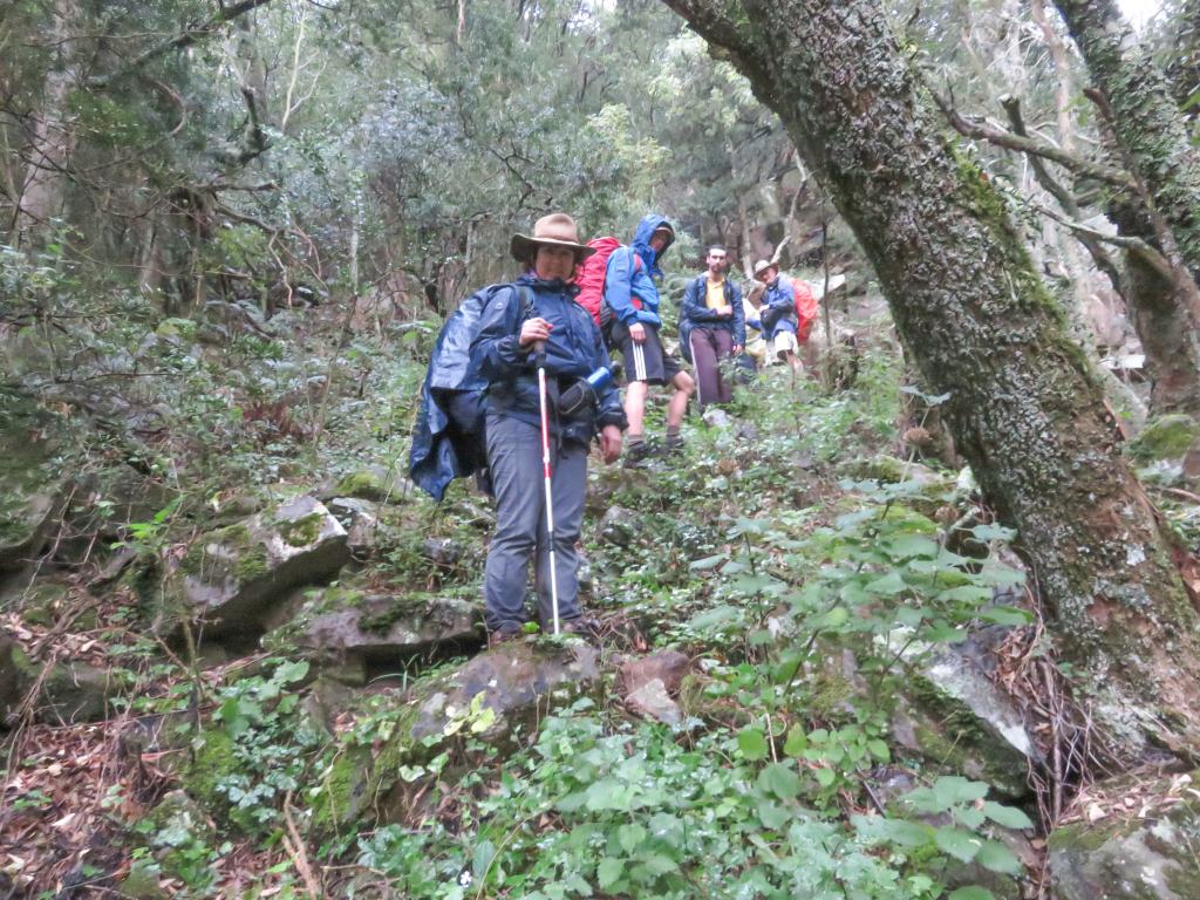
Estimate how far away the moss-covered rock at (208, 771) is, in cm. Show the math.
Opposite edges: (222, 728), (202, 803)
Physical size ~ 34.0 cm
Apparent size = sqrt((222 - 202)**2 + (803 - 728)**2) = 78 px
Focal length ~ 780 px
Depth = focal length * physical size / apparent size = 780 * 34.0 / 78 = 340.0 cm
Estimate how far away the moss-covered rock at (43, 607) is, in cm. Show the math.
Opposite edges: (54, 580), (35, 625)
Physical size ~ 28.3 cm
Apparent size = sqrt((54 - 35)**2 + (625 - 580)**2) = 49 px
Depth = focal length * physical size / apparent size = 780 * 28.3 / 49 = 450.5 cm
